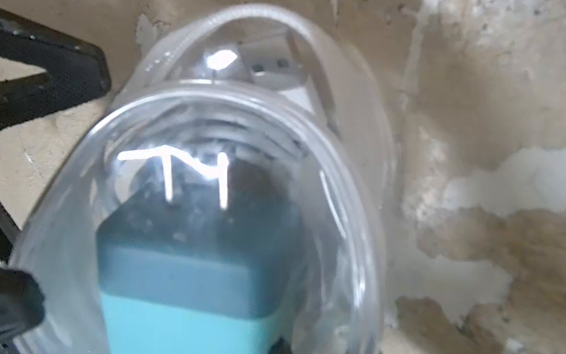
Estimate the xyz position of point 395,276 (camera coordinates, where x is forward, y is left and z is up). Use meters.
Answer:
(0.112, -0.029, -0.023)

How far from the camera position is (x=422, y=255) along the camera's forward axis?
107 millimetres

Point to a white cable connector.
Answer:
[271,69]

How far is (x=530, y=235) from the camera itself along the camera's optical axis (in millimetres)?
91

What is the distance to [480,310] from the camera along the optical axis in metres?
0.101

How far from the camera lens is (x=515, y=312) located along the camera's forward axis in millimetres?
97

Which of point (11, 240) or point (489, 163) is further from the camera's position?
point (11, 240)

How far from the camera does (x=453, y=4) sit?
88 mm

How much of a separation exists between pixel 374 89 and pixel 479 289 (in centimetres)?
4.9

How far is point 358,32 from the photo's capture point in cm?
10.3

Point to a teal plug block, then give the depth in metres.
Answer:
(193, 322), 0.096 metres

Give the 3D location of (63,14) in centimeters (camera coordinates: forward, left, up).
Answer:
(17.3, 8.4, 6.0)

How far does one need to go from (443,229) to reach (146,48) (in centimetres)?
10.8

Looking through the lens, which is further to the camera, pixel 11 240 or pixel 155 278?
pixel 11 240

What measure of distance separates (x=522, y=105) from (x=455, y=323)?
5.0 centimetres

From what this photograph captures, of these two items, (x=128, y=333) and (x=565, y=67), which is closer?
(x=565, y=67)

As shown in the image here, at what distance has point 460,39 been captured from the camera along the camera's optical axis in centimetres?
8.9

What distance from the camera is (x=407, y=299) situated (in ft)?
0.368
